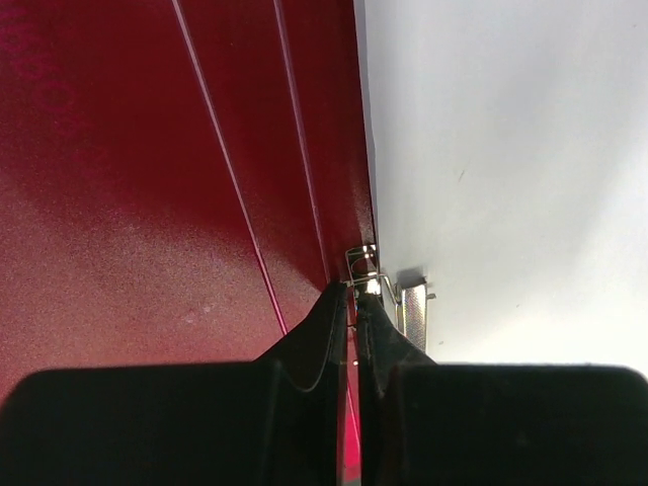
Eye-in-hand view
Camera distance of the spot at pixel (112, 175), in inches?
Its depth is about 4.0 inches.

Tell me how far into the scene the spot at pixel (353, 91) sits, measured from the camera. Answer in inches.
Estimated at 3.9 inches.

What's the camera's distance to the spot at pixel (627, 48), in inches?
Looks like 4.0 inches.

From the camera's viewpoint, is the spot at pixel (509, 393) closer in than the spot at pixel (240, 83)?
Yes.

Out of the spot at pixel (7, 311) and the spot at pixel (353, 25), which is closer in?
The spot at pixel (353, 25) is the nearer one.

